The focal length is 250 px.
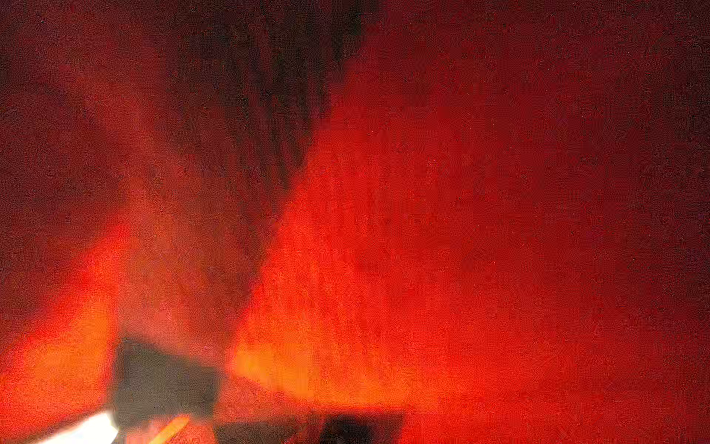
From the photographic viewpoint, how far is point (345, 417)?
5.8 cm

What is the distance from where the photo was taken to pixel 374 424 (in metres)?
0.058
